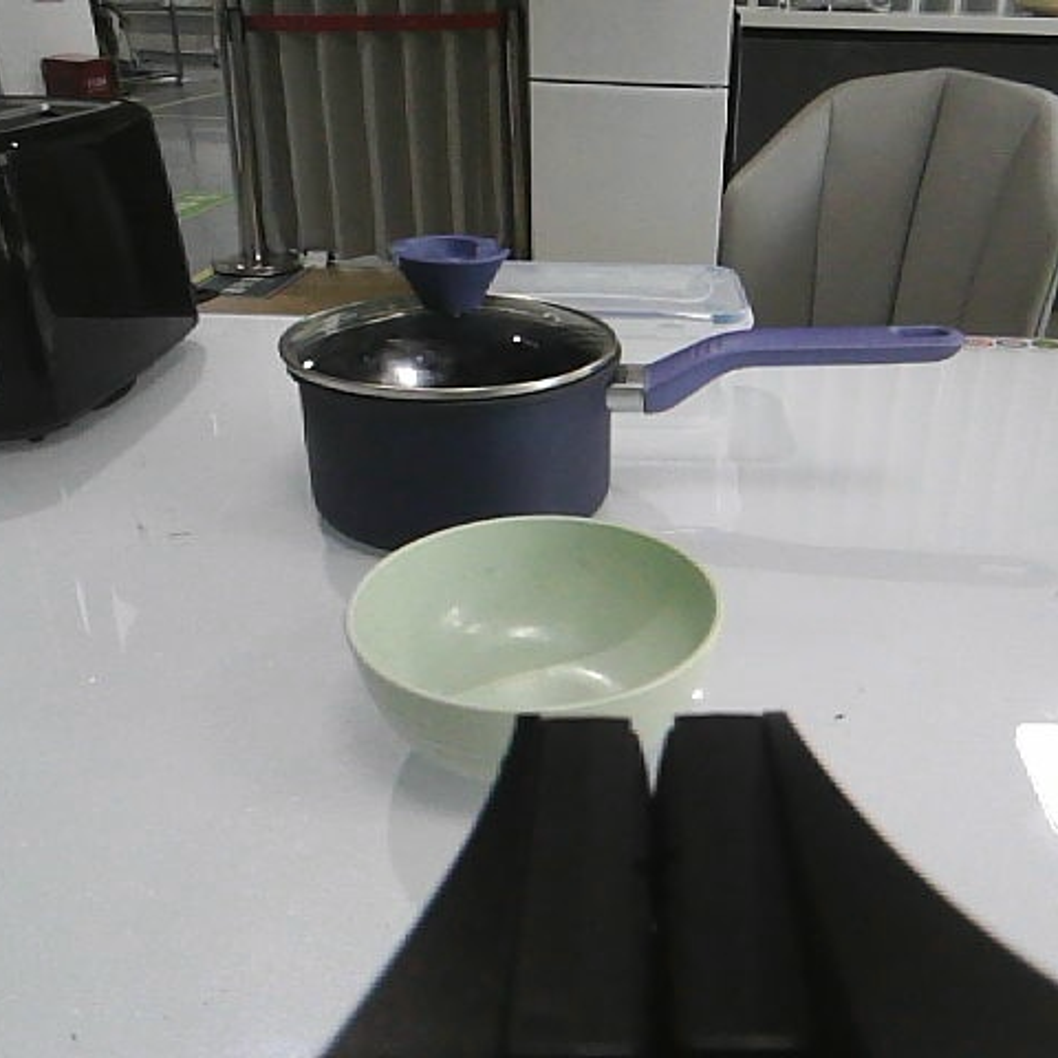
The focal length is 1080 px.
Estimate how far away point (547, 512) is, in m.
0.55
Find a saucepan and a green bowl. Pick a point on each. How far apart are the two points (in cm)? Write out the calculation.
Saucepan: pixel (459, 408), depth ≈ 50.4 cm
Green bowl: pixel (490, 622), depth ≈ 46.6 cm
Gap in the image plane ≈ 9.7 cm
Depth gap = 50.4 − 46.6 = 3.8 cm
Straight-line distance = √(gap in the image plane² + depth gap²) = √(9.7² + 3.8²) = 10.4 cm
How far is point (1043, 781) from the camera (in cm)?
40.3
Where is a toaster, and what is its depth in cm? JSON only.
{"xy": [62, 287], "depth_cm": 65.2}
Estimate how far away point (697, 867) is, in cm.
9.0
